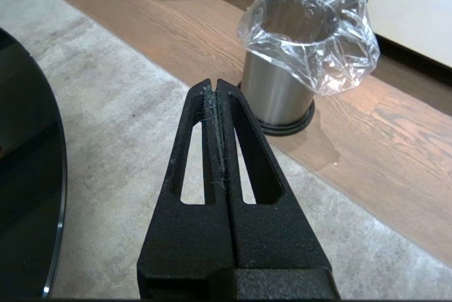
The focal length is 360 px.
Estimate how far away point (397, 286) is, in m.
0.740
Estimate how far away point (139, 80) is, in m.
1.145
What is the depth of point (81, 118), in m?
1.052
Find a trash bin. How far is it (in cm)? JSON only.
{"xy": [305, 32], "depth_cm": 93.8}
